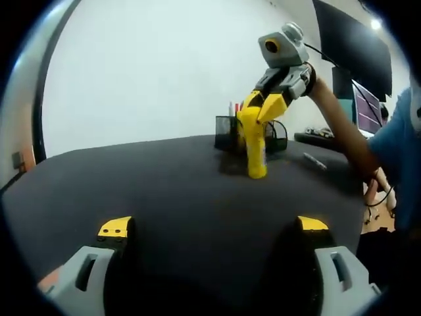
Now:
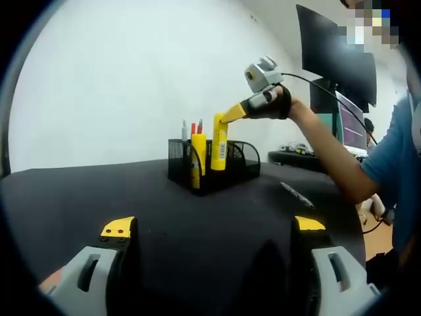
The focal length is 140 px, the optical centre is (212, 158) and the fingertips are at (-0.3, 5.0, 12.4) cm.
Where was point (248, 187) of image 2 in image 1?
[278, 161]
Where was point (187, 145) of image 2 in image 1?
[234, 120]
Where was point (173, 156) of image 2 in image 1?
[220, 131]
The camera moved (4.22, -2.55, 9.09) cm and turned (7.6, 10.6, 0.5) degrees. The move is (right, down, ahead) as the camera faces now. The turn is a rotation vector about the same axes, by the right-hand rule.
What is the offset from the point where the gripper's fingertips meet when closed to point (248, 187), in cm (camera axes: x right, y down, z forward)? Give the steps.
Same point in image 1: (278, 161)
Lens distortion: too large to triangulate
Depth by eye ≈ 30.6 cm
Right of the camera ≈ 8.2 cm
Down from the camera ≈ 6.5 cm
From the fingertips = (right, down, depth) - fingertips = (8.2, 6.5, 30.6) - (-0.3, 5.0, 12.4) = (8.5, 1.5, 18.2) cm
If I closed now, would that point be between the fingertips? no
